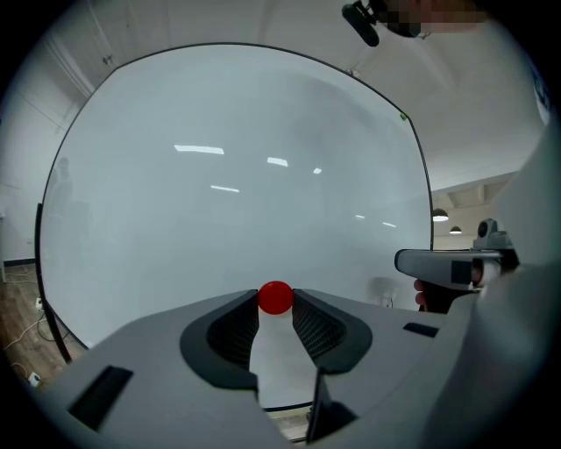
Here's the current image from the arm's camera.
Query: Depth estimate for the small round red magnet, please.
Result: 11 cm.
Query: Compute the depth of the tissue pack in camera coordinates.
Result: I don't see a tissue pack.
